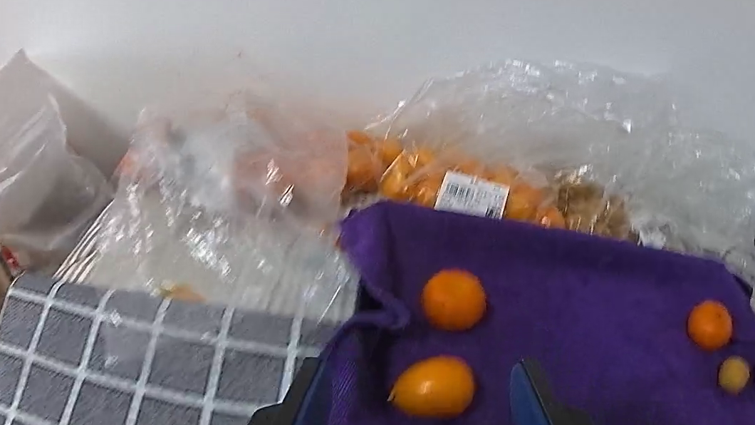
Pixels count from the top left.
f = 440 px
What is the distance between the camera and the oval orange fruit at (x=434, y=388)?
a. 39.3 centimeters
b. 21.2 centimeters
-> b
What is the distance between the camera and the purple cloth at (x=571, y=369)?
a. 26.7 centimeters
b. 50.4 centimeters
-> a
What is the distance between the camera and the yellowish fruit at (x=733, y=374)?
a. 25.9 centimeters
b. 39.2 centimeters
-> a
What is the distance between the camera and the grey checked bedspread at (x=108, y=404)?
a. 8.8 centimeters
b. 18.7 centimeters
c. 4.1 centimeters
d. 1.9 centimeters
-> b
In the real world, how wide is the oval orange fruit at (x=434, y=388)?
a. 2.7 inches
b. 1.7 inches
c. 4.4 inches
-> b
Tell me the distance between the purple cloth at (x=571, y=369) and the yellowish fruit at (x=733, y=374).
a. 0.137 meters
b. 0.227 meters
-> a
